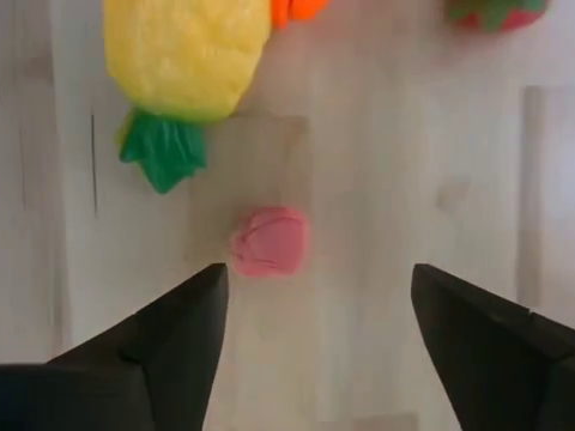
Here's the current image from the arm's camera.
If this photo were printed on thin paper and held up to a light, would the small round pink toy fruit @ (270, 240) look to the right or left of the red strawberry @ (496, 22) when seen from the front? Answer: Left.
Which side of the small round pink toy fruit @ (270, 240), right or left in the image, would need padding to protect it from a sideways knock against the red strawberry @ (496, 22)? Answer: Right.
